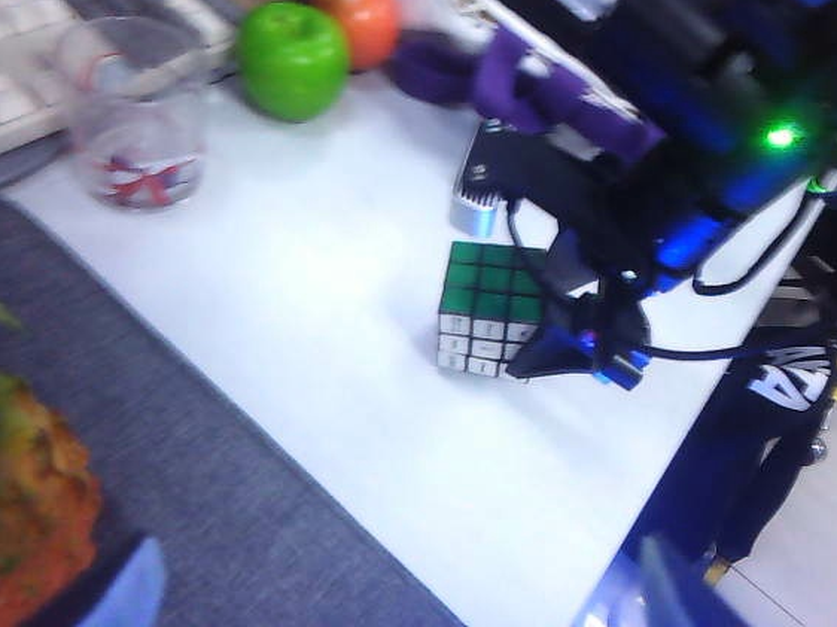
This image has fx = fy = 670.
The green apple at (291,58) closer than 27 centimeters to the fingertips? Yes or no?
no
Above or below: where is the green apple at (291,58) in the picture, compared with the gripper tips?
above
